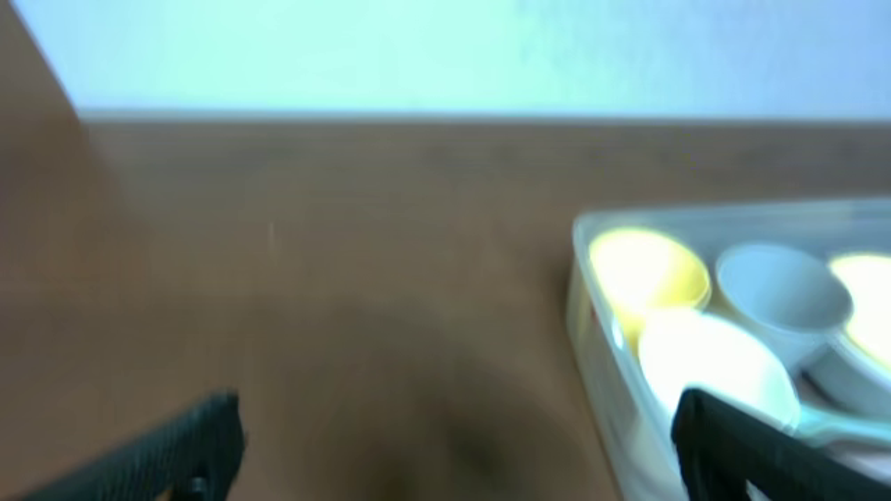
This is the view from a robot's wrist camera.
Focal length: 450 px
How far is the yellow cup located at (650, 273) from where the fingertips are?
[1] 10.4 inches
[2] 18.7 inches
[1]
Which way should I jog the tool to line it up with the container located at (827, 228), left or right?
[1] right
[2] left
[1]
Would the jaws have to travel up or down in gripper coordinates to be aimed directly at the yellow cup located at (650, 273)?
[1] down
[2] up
[1]
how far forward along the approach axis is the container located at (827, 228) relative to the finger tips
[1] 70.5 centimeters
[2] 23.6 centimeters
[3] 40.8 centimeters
[2]
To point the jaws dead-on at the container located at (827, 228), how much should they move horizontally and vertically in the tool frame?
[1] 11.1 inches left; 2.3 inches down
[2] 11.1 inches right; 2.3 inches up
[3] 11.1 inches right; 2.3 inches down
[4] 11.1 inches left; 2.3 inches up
[3]
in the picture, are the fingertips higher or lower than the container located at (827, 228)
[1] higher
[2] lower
[2]
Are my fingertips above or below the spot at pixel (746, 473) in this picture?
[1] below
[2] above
[2]
